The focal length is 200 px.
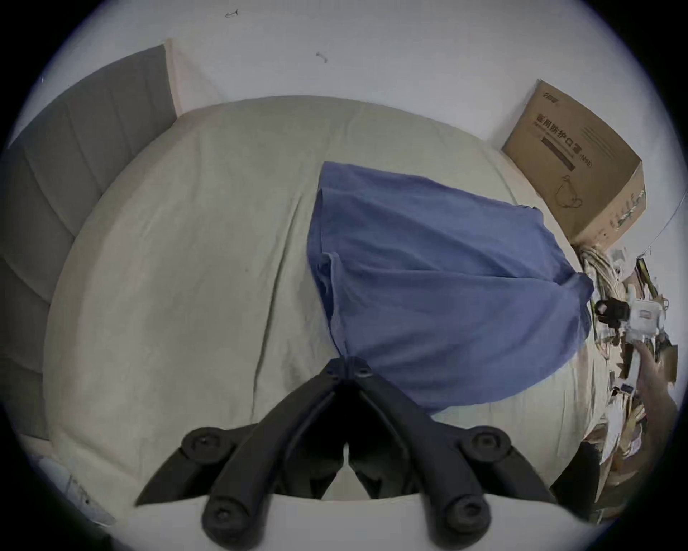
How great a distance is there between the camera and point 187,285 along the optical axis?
0.180 meters

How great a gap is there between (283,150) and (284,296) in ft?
0.947

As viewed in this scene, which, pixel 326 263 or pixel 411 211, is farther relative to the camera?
pixel 411 211

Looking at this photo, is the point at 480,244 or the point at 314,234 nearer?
the point at 314,234

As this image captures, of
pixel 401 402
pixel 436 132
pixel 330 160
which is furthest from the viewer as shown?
pixel 436 132

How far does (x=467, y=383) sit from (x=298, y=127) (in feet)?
1.826

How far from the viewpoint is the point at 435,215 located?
0.942 feet

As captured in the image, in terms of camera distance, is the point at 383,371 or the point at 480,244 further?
the point at 480,244

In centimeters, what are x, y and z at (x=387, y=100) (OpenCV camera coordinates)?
(17.1, -69.5, 59.4)

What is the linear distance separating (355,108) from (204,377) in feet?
2.474

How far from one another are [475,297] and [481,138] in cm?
97.3

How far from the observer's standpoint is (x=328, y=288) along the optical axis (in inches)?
7.95

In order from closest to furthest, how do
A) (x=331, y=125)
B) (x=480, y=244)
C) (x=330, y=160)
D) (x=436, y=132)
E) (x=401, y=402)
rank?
(x=401, y=402), (x=480, y=244), (x=330, y=160), (x=331, y=125), (x=436, y=132)

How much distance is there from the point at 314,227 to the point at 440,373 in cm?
21.5

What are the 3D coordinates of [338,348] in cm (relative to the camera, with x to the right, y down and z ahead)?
(-0.5, 6.5, 17.7)

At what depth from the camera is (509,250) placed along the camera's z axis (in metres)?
0.287

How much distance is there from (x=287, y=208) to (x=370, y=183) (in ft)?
0.444

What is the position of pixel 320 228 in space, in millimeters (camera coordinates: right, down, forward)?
(-29, -57, 237)

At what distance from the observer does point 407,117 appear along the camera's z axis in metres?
0.560

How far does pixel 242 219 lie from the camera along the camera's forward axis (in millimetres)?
231

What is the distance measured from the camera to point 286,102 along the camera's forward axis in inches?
19.47

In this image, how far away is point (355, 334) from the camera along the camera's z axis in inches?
7.25

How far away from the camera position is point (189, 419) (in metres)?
0.120
